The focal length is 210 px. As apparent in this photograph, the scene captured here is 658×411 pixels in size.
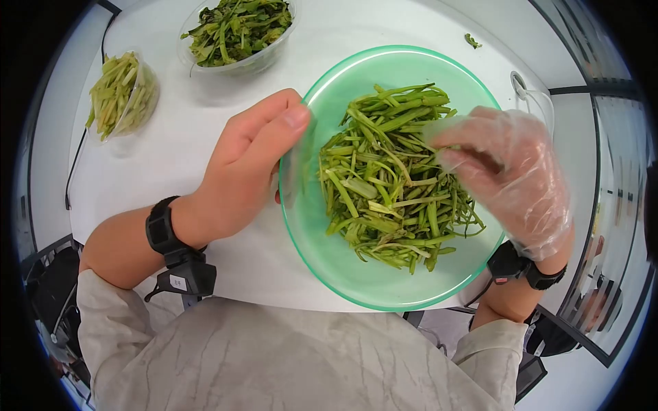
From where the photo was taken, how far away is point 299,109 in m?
0.12

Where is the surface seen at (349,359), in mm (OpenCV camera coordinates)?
(13, 180, 217)

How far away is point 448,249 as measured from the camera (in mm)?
215

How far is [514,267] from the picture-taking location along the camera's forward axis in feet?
0.46

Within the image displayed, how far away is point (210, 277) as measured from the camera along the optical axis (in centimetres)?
16.2

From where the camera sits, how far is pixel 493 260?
0.15 m

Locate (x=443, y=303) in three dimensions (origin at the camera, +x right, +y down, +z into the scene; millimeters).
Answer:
(175, 148, 299)

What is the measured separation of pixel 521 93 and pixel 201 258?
1.710ft

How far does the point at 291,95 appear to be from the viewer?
0.13 metres

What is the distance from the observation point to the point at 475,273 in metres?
0.19

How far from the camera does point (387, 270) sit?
0.20m

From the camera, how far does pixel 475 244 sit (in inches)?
8.18

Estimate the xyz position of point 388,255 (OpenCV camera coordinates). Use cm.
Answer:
(5.1, 4.2, 21.0)
